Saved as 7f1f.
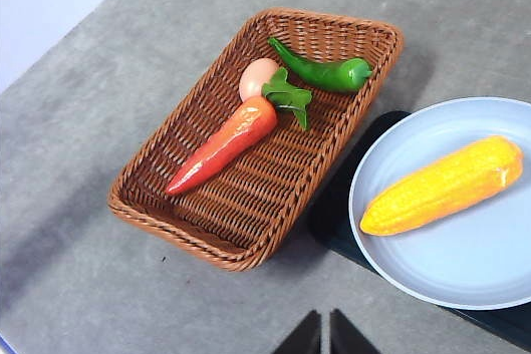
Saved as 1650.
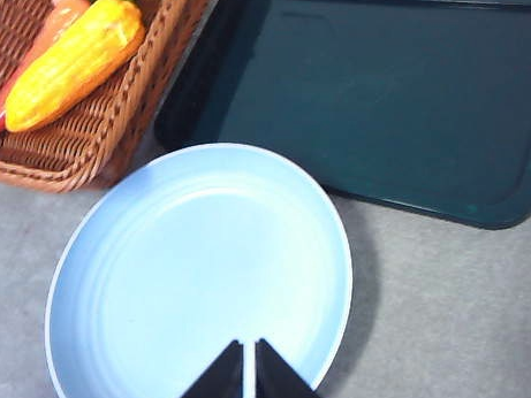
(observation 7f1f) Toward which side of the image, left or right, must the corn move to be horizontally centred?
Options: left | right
left
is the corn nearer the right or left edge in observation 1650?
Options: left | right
left
